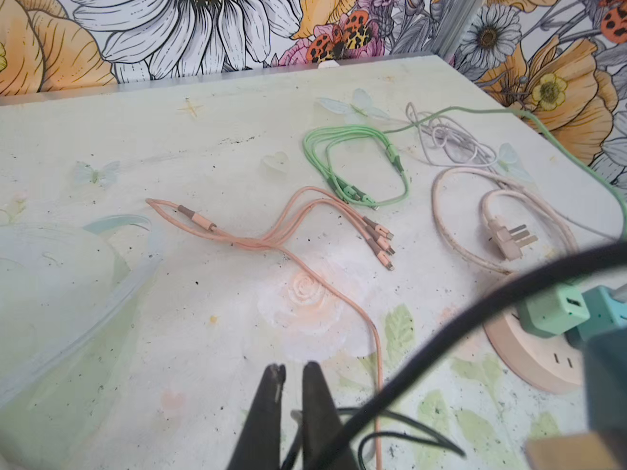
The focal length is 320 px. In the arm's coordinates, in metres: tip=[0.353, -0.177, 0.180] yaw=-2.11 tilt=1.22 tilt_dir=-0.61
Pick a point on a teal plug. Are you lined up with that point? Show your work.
Teal plug: at (552, 311)
Going straight down, the gripper lands at: (241, 462)
Offset right in the image ≈ 0.243 m
Offset up in the image ≈ 0.090 m
Image right, in the arm's axes = (cos(yaw), sin(yaw)) = (cos(-2.11), sin(-2.11)) = (-0.513, -0.858)
Image up, in the arm's axes = (-sin(yaw), cos(yaw)) = (0.858, -0.513)
Move = offset right × image right + offset up × image up = 0.243 × (-0.513, -0.858) + 0.090 × (0.858, -0.513) = (-0.047, -0.255) m
Goal = tip + move = (0.353, -0.177) + (-0.047, -0.255) = (0.306, -0.432) m
Length of the move = √((-0.047)² + (-0.255)²) = 0.259 m
Lined up (within 0.02 m)? 0.259 ≥ 0.02, so no
